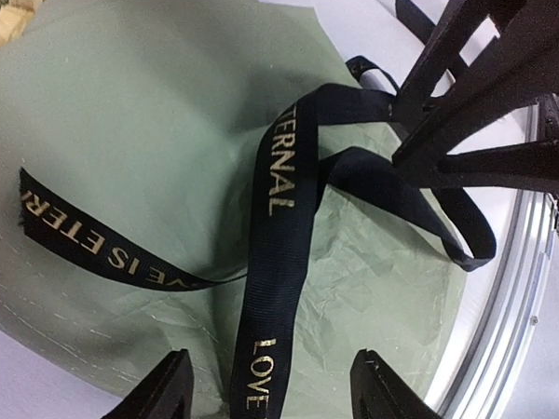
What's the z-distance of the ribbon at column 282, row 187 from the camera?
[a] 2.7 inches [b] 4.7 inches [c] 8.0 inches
[b]
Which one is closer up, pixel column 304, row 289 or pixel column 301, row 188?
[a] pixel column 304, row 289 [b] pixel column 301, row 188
[b]
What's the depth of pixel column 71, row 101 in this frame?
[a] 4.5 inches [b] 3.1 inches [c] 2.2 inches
[a]
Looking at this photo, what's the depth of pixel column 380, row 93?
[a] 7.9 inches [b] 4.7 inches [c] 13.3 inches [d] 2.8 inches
[a]
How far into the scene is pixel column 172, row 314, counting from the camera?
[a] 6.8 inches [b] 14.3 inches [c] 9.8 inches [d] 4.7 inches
[d]
